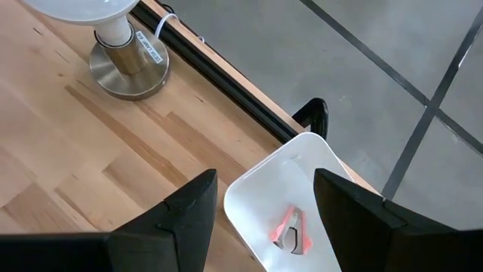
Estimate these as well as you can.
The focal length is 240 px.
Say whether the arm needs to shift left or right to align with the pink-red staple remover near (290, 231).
Right
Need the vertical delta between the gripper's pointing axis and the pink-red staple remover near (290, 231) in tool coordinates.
16.3 centimeters down
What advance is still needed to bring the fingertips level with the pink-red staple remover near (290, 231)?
14.7 centimeters
